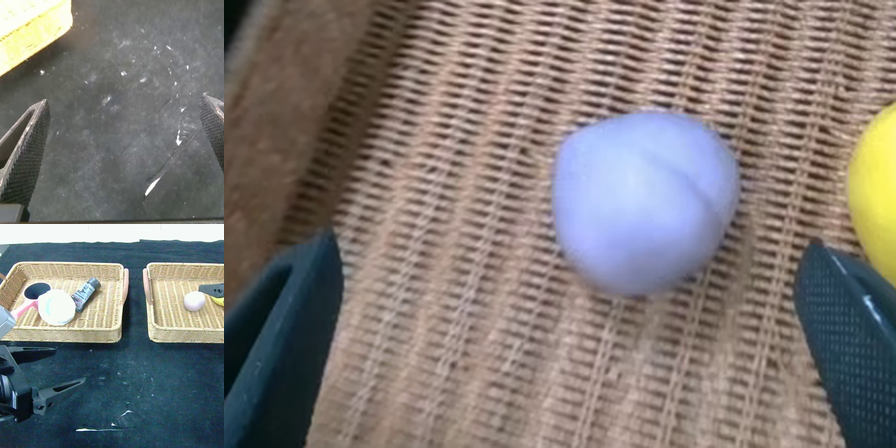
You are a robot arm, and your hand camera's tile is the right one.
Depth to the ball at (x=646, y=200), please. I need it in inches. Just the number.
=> 9
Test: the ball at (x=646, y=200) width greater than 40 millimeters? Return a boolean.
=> True
